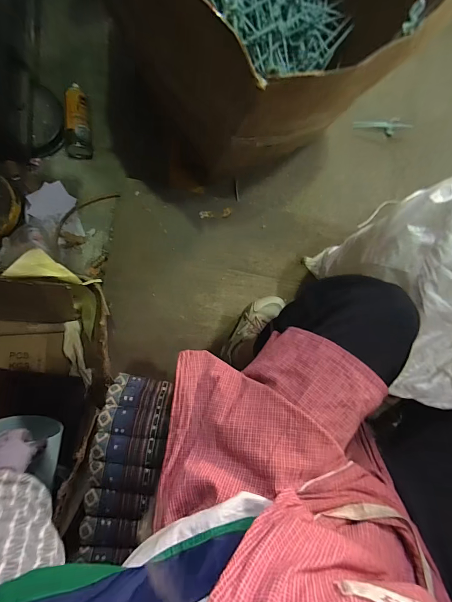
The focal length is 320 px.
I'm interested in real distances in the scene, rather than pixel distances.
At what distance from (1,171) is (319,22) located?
90.3 cm

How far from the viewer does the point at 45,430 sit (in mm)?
603

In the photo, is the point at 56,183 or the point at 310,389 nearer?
the point at 310,389

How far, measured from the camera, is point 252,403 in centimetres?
37.8

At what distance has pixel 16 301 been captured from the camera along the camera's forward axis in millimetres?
672

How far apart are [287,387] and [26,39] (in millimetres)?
1073

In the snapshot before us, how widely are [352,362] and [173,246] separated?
553mm

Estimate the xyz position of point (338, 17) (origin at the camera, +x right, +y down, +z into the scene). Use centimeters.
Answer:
(28.5, -71.8, 80.0)

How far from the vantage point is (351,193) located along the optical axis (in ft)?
3.277

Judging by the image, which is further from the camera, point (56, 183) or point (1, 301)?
point (56, 183)

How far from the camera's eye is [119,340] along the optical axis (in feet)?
2.498

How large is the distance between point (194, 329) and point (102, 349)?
0.818 feet

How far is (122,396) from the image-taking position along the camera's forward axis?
46.9cm

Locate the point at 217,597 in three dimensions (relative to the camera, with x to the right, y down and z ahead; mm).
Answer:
(-5, 170, 180)

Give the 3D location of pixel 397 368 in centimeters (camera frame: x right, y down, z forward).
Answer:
(21.7, 8.5, 39.9)

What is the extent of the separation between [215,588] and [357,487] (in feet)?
0.806

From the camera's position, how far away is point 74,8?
38.19 inches

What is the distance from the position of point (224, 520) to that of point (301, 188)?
0.904 m

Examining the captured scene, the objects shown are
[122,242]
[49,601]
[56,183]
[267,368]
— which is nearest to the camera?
[49,601]

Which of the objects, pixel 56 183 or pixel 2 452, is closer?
pixel 2 452

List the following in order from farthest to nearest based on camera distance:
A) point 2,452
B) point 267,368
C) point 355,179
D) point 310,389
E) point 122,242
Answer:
point 355,179
point 122,242
point 2,452
point 267,368
point 310,389

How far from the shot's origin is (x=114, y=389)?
477mm

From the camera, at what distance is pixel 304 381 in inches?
14.75
